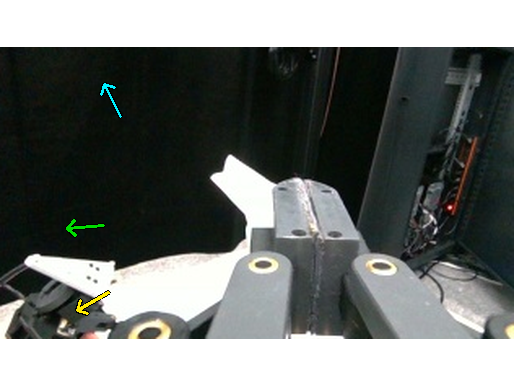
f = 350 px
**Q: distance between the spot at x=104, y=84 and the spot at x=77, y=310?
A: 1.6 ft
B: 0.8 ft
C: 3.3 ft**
C: 3.3 ft

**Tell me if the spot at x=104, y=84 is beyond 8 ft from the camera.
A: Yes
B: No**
B: No

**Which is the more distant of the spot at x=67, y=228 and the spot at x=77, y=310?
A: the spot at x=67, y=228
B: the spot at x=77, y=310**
A: the spot at x=67, y=228

